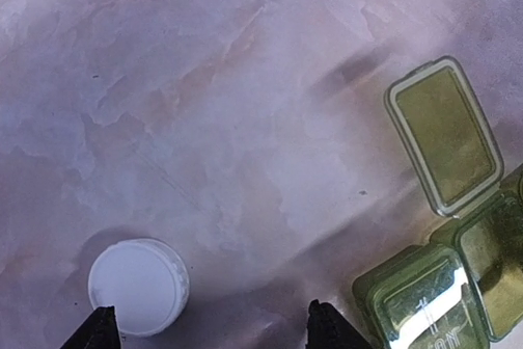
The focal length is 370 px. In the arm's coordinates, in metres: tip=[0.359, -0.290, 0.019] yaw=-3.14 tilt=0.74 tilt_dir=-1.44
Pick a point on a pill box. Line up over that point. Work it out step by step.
Pill box: at (457, 291)
Spot straight below the gripper: (217, 315)
Offset right in the image ≈ 0.066 m
Offset up in the image ≈ 0.005 m
Image right, in the arm's axes = (cos(yaw), sin(yaw)) = (cos(-3.14), sin(-3.14)) = (-1.000, -0.002)
Image up, in the arm's axes = (-sin(yaw), cos(yaw)) = (0.002, -1.000)
Move = offset right × image right + offset up × image up = 0.066 × (-1.000, -0.002) + 0.005 × (0.002, -1.000) = (-0.066, -0.005) m
Target = tip + move = (0.359, -0.290) + (-0.066, -0.005) = (0.293, -0.295) m
Distance to move = √((-0.066)² + (-0.005)²) = 0.066 m
Lined up to begin with (within 0.02 m)? 0.066 ≥ 0.02, so no
